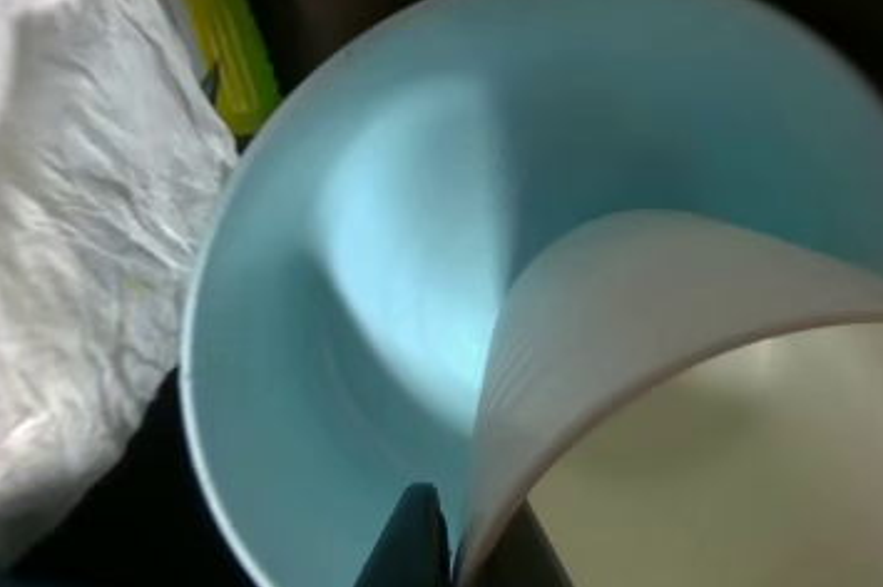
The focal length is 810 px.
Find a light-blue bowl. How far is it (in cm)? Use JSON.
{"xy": [583, 93], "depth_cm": 13.0}
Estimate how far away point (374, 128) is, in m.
0.128
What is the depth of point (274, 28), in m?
0.155
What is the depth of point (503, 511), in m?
0.079
